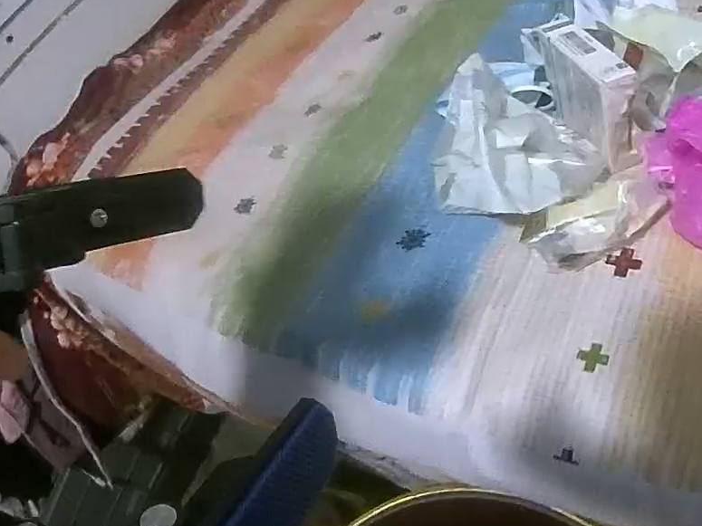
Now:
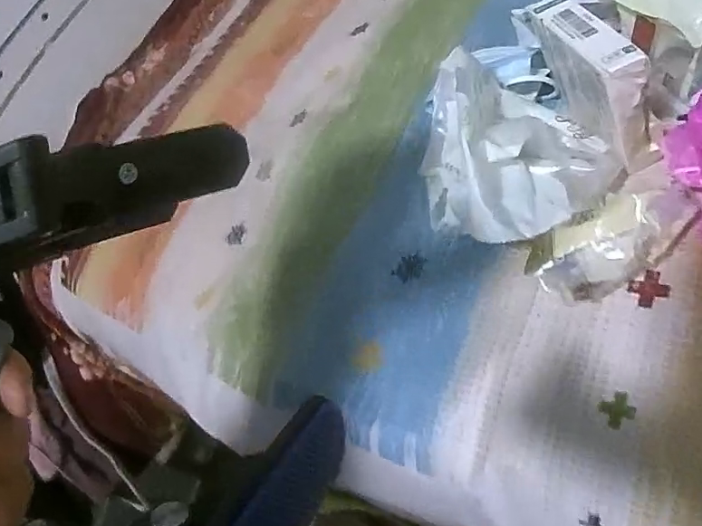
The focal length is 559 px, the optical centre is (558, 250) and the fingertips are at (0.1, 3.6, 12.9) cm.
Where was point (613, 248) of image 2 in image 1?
[597, 223]
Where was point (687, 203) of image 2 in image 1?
[660, 193]
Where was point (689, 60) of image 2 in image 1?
[669, 83]
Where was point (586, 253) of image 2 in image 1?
[574, 226]
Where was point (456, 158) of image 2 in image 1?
[468, 145]
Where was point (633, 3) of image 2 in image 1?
[626, 31]
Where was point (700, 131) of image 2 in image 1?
[675, 132]
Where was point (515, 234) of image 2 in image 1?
[515, 208]
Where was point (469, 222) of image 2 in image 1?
[476, 196]
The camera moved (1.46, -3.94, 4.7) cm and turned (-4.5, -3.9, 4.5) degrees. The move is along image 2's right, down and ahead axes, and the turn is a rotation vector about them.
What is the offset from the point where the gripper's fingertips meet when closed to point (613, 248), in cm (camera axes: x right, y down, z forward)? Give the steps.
Same point in image 1: (597, 223)
Lens distortion: small
Corrected for the turn = (597, 223) rotated by (4.5, 3.9, -4.5) degrees = (632, 174)
Disparity in y = 174 − 248 = -74 px
Pixels from centre = 174 − 250 = -76 px
Depth = (focal length × move down − pixels from centre × move ahead) ÷ disparity = (559 × (-3.94) − (-76) × 4.7) ÷ (-74) = (-2202.46 − (-357.2)) ÷ (-74) = -1845.26 ÷ (-74) = 24.9 cm
Right of the camera = (x − centre x) × depth ÷ focal length = (613 − 558) × 24.9 ÷ 559 = 2.4 cm
Down from the camera = (y − centre y) × depth ÷ focal length = (248 − 250) × 24.9 ÷ 559 = -0.1 cm
Offset = (right, down, depth) − fingertips = (2.4, -0.1, 24.9) − (0.1, 3.6, 12.9) = (2.3, -3.7, 12.0) cm
Between the fingers? no
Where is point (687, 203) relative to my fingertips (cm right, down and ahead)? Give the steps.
Same point in image 1: (660, 193)
Lens distortion: small
Corrected for the turn = (660, 193) rotated by (4.5, 3.9, -4.5) degrees = (695, 137)
Disparity in y = 137 − 203 = -66 px
Pixels from centre = 137 − 250 = -113 px
Depth = (focal length × move down − pixels from centre × move ahead) ÷ disparity = (559 × (-3.94) − (-113) × 4.7) ÷ (-66) = (-2202.46 − (-531.1)) ÷ (-66) = -1671.36 ÷ (-66) = 25.3 cm
Right of the camera = (x − centre x) × depth ÷ focal length = (687 − 558) × 25.3 ÷ 559 = 5.8 cm
Down from the camera = (y − centre y) × depth ÷ focal length = (203 − 250) × 25.3 ÷ 559 = -2.1 cm
Offset = (right, down, depth) − fingertips = (5.8, -2.1, 25.3) − (0.1, 3.6, 12.9) = (5.7, -5.7, 12.4) cm
Between the fingers? no
